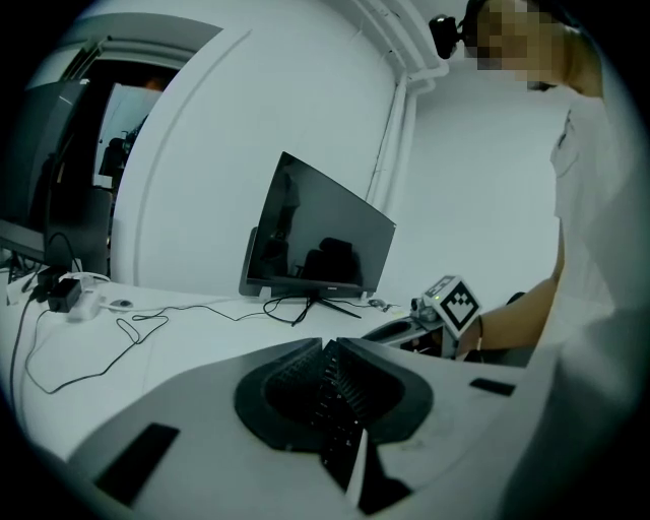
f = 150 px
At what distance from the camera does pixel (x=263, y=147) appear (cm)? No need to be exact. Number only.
48

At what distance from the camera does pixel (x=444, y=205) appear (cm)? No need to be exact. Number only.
84

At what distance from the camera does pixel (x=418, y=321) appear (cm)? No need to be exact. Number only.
21

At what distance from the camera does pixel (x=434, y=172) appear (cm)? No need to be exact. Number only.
89

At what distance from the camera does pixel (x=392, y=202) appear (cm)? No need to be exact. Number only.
99

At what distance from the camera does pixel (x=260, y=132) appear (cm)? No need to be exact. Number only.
45

